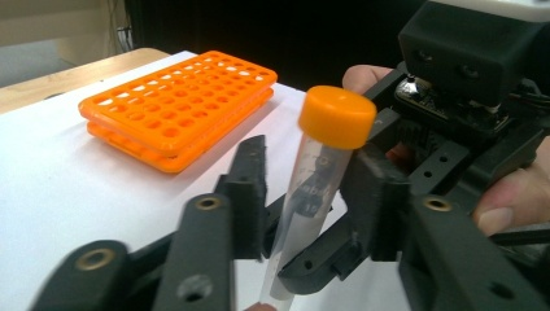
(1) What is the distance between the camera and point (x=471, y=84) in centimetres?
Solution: 10.4
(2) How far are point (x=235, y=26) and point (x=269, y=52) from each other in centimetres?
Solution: 18.7
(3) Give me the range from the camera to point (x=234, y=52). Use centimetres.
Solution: 124.1
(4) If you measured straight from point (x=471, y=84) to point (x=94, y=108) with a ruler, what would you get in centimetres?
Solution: 31.1
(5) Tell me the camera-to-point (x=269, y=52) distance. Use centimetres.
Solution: 113.7
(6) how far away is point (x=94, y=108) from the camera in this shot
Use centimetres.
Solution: 28.1
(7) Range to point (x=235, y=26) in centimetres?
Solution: 116.6
